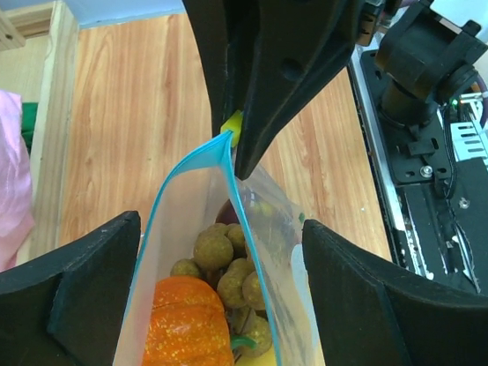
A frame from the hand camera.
What's the distance from the claw tips to the orange pumpkin-like fruit?
1) 6.8 centimetres 2) 1.4 centimetres 3) 15.0 centimetres 4) 3.1 centimetres
Answer: 1
